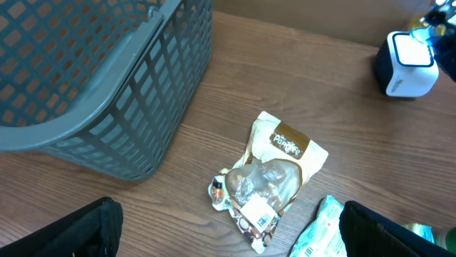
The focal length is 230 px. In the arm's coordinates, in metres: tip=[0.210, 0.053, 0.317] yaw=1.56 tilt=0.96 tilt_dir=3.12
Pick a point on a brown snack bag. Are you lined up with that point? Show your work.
Brown snack bag: pixel (252, 189)
Spot straight below the gripper: (226, 245)
Offset right in the picture ≈ 0.044 m
Offset up in the picture ≈ 0.083 m
Picture right, in the arm's axes = (cos(yaw), sin(yaw)) = (cos(1.56), sin(1.56)) = (0.011, 1.000)
Picture up, in the arm's axes = (-sin(yaw), cos(yaw)) = (-1.000, 0.011)
Move = offset right × picture right + offset up × picture up = 0.044 × (0.011, 1.000) + 0.083 × (-1.000, 0.011) = (-0.083, 0.045) m
New position = tip + move = (0.210, 0.053) + (-0.083, 0.045) = (0.127, 0.098) m
Distance to move = √((-0.083)² + 0.045²) = 0.094 m
Lined up (within 0.02 m)? 0.094 ≥ 0.02, so no
